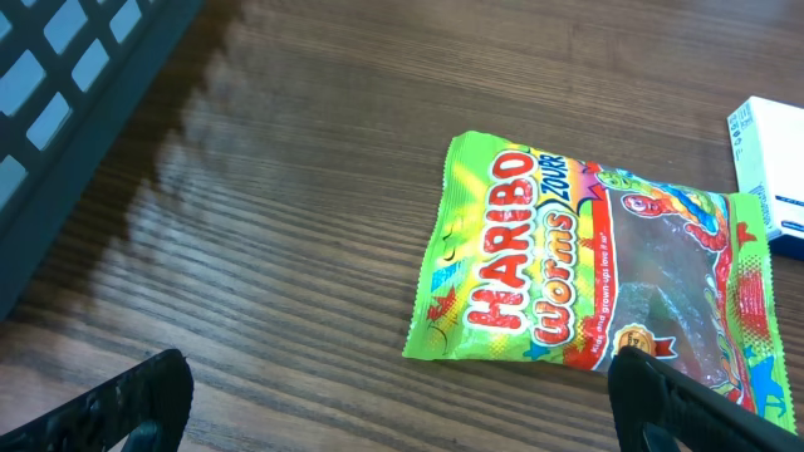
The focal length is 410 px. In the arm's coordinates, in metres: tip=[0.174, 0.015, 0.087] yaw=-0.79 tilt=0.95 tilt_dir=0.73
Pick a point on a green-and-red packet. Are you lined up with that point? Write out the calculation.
Green-and-red packet: at (591, 259)
Going straight down, the gripper lands at: (381, 405)
Error right in the image ≈ 0.091 m
Error up in the image ≈ 0.059 m
Image right, in the arm's axes = (cos(yaw), sin(yaw)) = (cos(-0.79), sin(-0.79)) = (0.704, -0.710)
Image up, in the arm's axes = (-sin(yaw), cos(yaw)) = (0.710, 0.704)
Move = error right × image right + error up × image up = 0.091 × (0.704, -0.710) + 0.059 × (0.710, 0.704) = (0.106, -0.023) m
Goal = tip + move = (0.174, 0.015) + (0.106, -0.023) = (0.280, -0.008) m
Distance to move = √(0.106² + (-0.023)²) = 0.108 m
Lined up (within 0.02 m)? 0.108 ≥ 0.02, so no
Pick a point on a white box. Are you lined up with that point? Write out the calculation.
White box: at (766, 123)
Going straight down, the gripper lands at: (381, 405)
Error right in the image ≈ 0.239 m
Error up in the image ≈ 0.167 m
Image right, in the arm's axes = (cos(yaw), sin(yaw)) = (cos(-0.79), sin(-0.79)) = (0.704, -0.710)
Image up, in the arm's axes = (-sin(yaw), cos(yaw)) = (0.710, 0.704)
Move = error right × image right + error up × image up = 0.239 × (0.704, -0.710) + 0.167 × (0.710, 0.704) = (0.287, -0.052) m
Goal = tip + move = (0.174, 0.015) + (0.287, -0.052) = (0.461, -0.037) m
Distance to move = √(0.287² + (-0.052)²) = 0.292 m
Lined up (within 0.02 m)? 0.292 ≥ 0.02, so no
